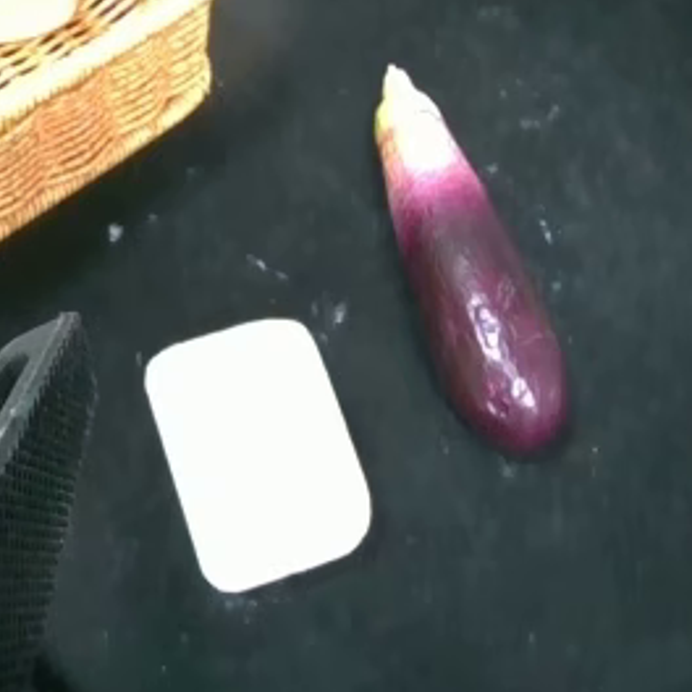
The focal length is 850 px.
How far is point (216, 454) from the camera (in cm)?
27.7
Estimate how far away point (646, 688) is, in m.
0.297
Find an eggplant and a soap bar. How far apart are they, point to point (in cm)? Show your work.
Eggplant: pixel (494, 344), depth: about 29.8 cm
Soap bar: pixel (266, 470), depth: about 27.9 cm
Gap across the image: about 8.9 cm
Depth gap = 29.8 - 27.9 = 1.9 cm
Distance = sqrt(gap across the image^2 + depth gap^2) = sqrt(8.9^2 + 1.9^2) = 9.1 cm
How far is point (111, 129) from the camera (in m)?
0.312
